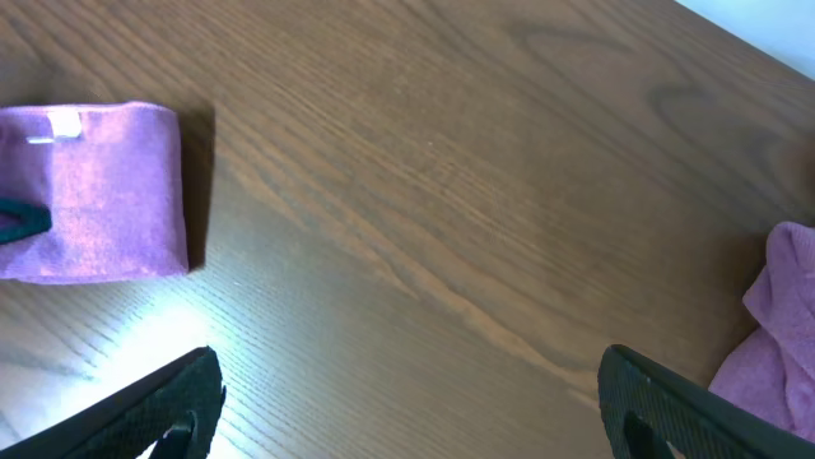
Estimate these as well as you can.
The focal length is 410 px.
Is the purple cloth at (103,176) right of the gripper or left of it? Left.
Would the gripper still be short of the purple cloth at (103,176) after advancing 440 mm in the direction it points? Write 1 for yes and 0 for no. 0
